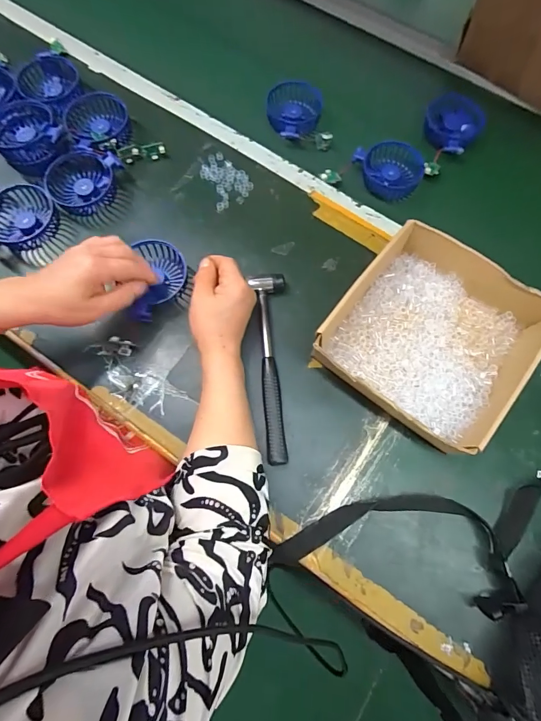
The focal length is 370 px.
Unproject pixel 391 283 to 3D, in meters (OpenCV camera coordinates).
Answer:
(0.156, -0.099, 0.483)

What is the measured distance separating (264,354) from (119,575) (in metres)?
0.27

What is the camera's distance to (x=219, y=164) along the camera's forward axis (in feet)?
1.76

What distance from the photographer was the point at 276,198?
529 millimetres

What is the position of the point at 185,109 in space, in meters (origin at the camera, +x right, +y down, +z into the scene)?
(-0.130, -0.385, 0.571)

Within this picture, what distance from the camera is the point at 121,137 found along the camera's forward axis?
52.4 cm

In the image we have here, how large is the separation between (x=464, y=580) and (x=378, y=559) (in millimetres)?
94

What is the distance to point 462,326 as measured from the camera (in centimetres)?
47.3

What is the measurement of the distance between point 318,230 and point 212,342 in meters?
0.24

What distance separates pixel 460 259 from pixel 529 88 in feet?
1.21

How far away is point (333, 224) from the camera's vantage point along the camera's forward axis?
0.52m

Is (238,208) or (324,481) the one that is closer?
(324,481)

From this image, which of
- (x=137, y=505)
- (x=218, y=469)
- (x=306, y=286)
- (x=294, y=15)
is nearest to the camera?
(x=137, y=505)

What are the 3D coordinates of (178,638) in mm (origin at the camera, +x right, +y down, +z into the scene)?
(-55, 167, 224)

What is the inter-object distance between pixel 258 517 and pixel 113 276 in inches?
11.30

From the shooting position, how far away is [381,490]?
1.404 ft

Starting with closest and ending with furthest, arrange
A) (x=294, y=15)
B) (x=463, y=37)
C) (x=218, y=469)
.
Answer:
(x=218, y=469)
(x=463, y=37)
(x=294, y=15)

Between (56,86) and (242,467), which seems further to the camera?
(56,86)

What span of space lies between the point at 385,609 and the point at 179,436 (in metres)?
0.28

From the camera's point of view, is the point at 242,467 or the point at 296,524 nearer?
the point at 242,467

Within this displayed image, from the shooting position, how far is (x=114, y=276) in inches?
15.57

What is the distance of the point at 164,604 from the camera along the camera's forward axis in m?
0.25

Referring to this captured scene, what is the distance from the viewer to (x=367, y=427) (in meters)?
0.45
